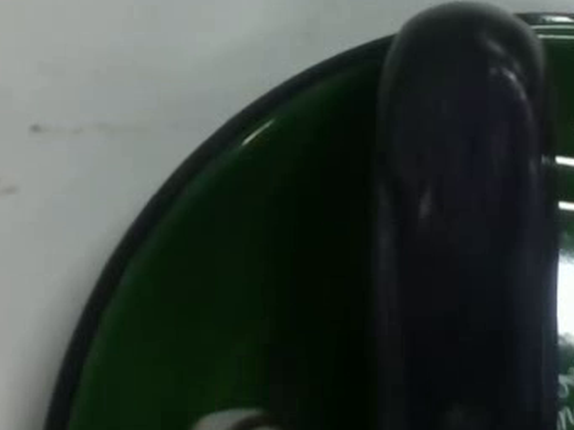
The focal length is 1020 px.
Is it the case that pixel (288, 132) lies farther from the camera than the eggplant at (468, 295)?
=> yes
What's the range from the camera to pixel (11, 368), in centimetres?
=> The distance from the camera to pixel (11, 368) is 23.9 centimetres.
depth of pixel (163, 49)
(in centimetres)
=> The range from the camera to pixel (163, 49) is 25.4 centimetres.
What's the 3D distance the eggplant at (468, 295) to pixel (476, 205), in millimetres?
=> The real-world distance between the eggplant at (468, 295) and pixel (476, 205) is approximately 17 millimetres.
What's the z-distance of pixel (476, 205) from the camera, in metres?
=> The distance between the lens and pixel (476, 205) is 0.196 metres.
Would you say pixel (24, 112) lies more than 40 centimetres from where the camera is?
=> no
